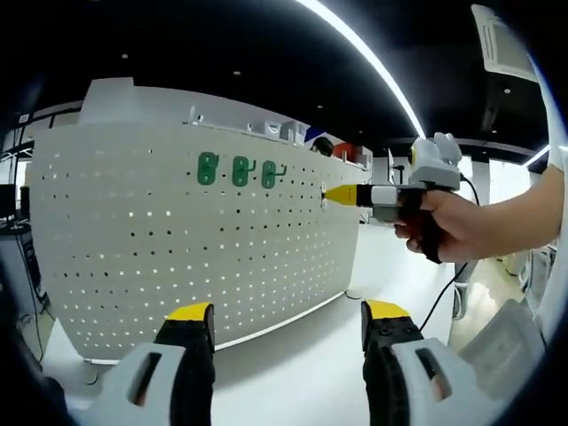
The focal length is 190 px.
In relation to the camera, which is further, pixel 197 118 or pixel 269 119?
pixel 269 119

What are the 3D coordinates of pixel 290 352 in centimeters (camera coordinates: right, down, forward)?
(0.9, 25.7, 28.9)

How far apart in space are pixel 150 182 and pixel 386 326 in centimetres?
26.3

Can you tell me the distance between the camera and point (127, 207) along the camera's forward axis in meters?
0.17

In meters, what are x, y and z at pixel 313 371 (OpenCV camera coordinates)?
(0.048, 0.265, 0.240)

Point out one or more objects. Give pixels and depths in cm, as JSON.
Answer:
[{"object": "pegboard", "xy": [177, 257], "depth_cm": 22.2}]

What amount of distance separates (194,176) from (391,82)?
8.512 ft

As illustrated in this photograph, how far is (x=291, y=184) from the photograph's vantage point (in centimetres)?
33.2

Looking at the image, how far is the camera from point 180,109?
204.2 cm

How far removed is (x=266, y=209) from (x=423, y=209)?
0.23 metres

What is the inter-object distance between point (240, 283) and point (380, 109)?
12.510 ft

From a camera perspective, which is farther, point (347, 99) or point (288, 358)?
point (347, 99)

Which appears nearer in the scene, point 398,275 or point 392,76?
point 398,275

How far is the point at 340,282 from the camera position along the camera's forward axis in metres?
0.50

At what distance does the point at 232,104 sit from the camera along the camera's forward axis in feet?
8.28

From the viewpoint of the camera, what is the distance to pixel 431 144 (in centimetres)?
16.5

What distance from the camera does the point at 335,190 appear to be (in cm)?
23.3

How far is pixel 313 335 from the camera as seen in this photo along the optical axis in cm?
34.3
